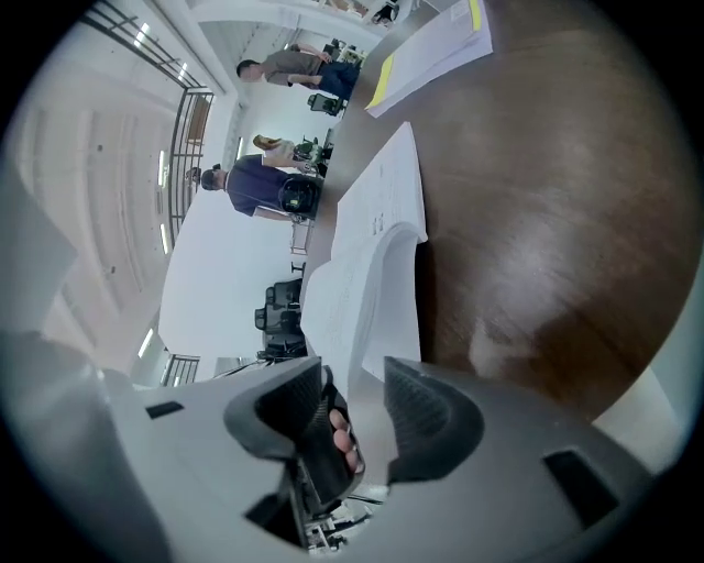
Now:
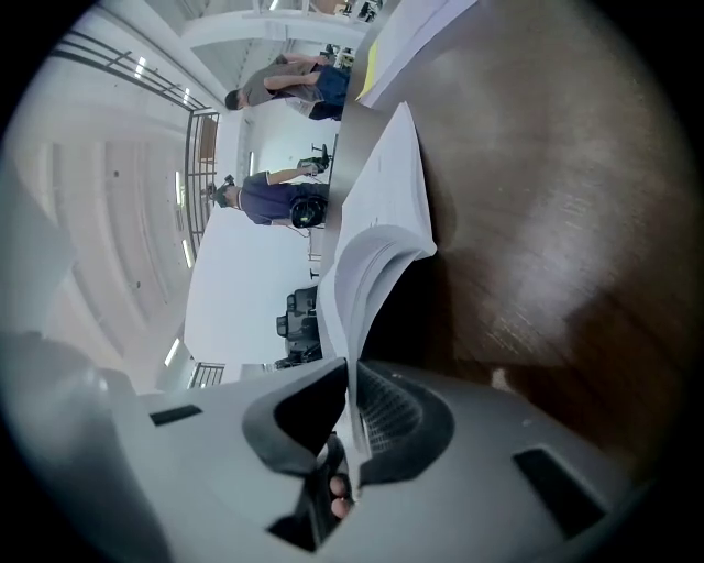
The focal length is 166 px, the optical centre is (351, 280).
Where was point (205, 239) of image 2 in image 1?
[184, 224]
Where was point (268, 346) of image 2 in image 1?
[244, 340]
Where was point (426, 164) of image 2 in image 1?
[427, 182]
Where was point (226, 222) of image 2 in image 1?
[208, 207]
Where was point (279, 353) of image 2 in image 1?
[257, 346]
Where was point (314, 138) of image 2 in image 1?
[305, 129]
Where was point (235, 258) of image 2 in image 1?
[215, 247]
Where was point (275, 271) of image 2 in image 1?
[255, 262]
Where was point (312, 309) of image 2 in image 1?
[293, 303]
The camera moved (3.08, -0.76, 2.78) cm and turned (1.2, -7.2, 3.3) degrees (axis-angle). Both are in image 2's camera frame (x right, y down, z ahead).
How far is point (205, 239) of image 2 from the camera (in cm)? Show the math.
Match in image 1: (184, 224)
Lens distortion: too large to triangulate
Estimated depth ≈ 219.9 cm
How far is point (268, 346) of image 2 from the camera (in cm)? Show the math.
Match in image 1: (244, 340)
Lens distortion: too large to triangulate
Estimated depth ≈ 308.6 cm
